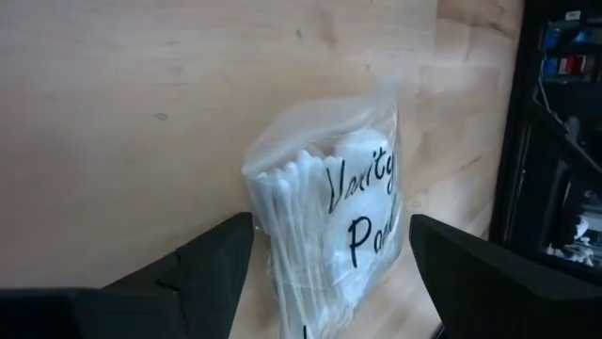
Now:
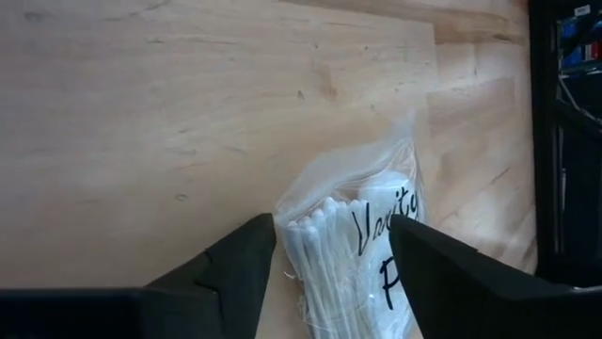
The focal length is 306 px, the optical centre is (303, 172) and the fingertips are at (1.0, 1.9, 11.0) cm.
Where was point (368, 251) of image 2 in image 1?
[338, 210]
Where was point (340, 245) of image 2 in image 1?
[310, 201]
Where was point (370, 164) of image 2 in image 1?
[350, 119]
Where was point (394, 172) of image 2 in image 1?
[374, 131]
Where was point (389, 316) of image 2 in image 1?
[353, 274]
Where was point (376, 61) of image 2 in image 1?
[379, 19]
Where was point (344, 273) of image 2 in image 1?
[312, 230]
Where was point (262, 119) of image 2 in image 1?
[256, 50]
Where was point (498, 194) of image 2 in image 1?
[465, 181]
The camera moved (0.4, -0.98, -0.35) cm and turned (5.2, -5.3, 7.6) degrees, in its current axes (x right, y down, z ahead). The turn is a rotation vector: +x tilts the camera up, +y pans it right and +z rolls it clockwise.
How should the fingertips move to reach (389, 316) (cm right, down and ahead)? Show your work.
Same point in image 1: (353, 274)
Lens distortion: small, but the point shifts too little to triangulate reliably
Depth by eye ~ 14.1 cm
Right of the camera = (x - centre x) * depth / focal length = (389 - 303) * 14.1 / 306 = 4.0 cm
Down from the camera = (y - centre y) * depth / focal length = (316 - 172) * 14.1 / 306 = 6.6 cm
Offset = (right, down, depth) - fingertips = (4.0, 6.6, 14.1) - (1.0, 1.9, 11.0) = (3.0, 4.7, 3.1) cm
Is that point where the fingertips would close? no
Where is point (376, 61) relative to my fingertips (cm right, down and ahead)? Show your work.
Same point in image 1: (379, 19)
Lens distortion: small
Corrected for the turn = (379, 19) rotated by (-5.2, 5.3, -7.6) degrees = (387, 39)
Parallax in y = 39 - 61 = -22 px
Pixels from centre = 39 - 172 = -133 px
Depth = (focal length * move down - pixels from centre * move ahead) / parallax = (306 * (-0.98) - (-133) * (-0.35)) / (-22) = (-299.88 - 46.55) / (-22) = -346.43 / (-22) = 15.7 cm
Right of the camera = (x - centre x) * depth / focal length = (376 - 303) * 15.7 / 306 = 3.7 cm
Down from the camera = (y - centre y) * depth / focal length = (61 - 172) * 15.7 / 306 = -5.7 cm
Offset = (right, down, depth) - fingertips = (3.7, -5.7, 15.7) - (1.0, 1.9, 11.0) = (2.7, -7.6, 4.7) cm
Is that point where the fingertips would close? no
